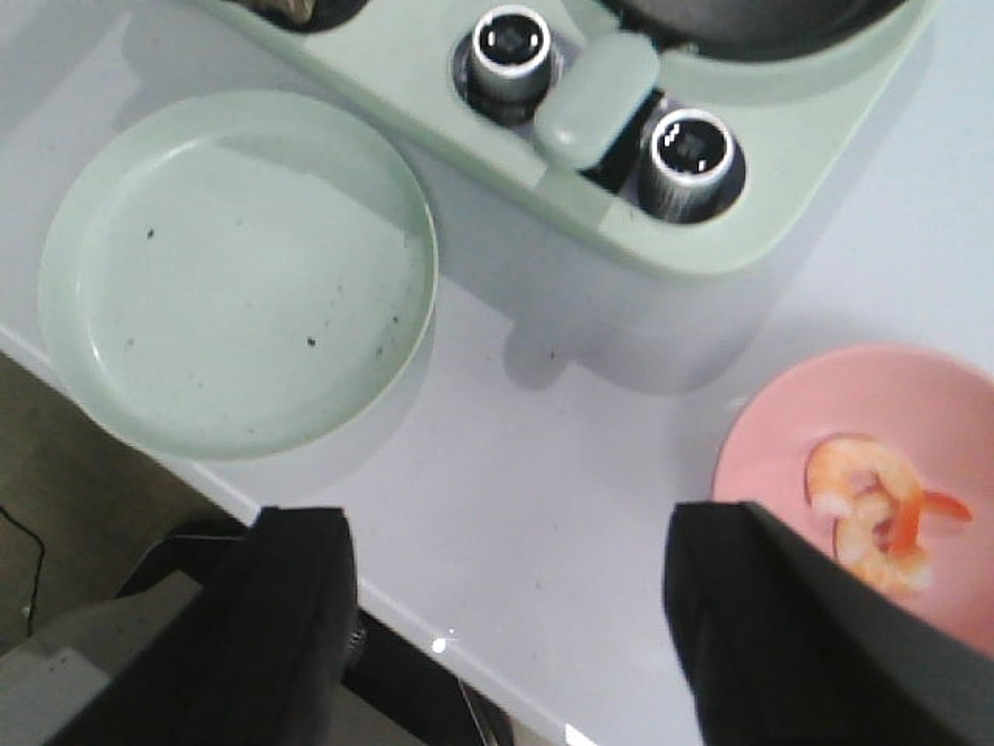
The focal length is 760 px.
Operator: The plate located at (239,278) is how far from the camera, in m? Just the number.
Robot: 0.368
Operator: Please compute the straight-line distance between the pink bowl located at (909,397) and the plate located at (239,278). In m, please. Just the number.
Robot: 0.303
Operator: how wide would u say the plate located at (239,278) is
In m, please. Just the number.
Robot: 0.185
